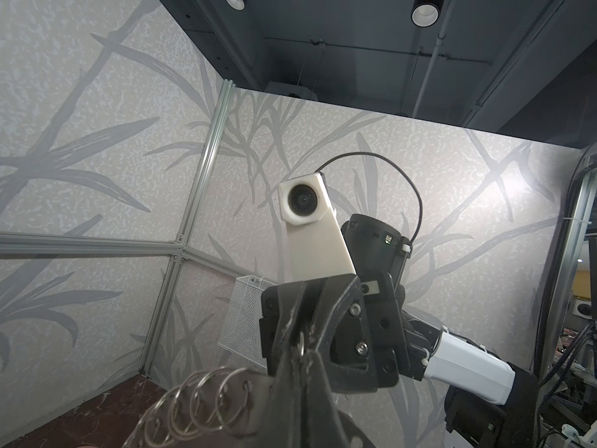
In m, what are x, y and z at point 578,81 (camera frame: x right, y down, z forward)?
(2.519, -1.199, 2.227)

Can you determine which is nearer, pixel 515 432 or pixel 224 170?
pixel 515 432

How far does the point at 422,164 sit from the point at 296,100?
443 mm

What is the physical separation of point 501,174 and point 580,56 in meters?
2.56

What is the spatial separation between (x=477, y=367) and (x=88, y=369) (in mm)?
891

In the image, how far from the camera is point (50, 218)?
0.52 m

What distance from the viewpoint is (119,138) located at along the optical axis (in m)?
0.60

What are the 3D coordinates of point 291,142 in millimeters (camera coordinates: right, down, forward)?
(-22, -251, 823)

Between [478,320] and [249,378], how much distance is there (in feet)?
2.43

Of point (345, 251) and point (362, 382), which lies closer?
point (362, 382)

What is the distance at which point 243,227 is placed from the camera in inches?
32.87

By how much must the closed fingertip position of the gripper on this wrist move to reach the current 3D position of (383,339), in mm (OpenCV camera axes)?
(60, 27, 84)

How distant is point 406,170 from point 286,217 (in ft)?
2.12

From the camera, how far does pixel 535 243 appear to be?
0.63 m

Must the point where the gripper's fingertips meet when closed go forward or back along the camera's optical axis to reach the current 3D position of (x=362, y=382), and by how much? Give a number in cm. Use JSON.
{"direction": "forward", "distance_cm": 5.2}

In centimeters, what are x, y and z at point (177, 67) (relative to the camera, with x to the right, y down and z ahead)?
(-33.1, -40.2, 68.7)

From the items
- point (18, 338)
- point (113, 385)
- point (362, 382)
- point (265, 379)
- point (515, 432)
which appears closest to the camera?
point (265, 379)

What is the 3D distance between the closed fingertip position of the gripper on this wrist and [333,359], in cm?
6.9

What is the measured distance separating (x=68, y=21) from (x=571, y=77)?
3481 mm

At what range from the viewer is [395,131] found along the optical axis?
29.18 inches

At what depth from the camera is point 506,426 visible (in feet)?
1.11

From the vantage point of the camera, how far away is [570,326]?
0.57 metres

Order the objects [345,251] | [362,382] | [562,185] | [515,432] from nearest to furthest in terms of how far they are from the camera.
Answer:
[362,382] → [345,251] → [515,432] → [562,185]

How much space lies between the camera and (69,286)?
58.3 centimetres

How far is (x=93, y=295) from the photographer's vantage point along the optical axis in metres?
0.64

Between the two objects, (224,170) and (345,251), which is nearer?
(345,251)

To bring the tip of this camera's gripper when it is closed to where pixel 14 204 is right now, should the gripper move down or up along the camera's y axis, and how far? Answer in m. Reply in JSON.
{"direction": "up", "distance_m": 0.084}
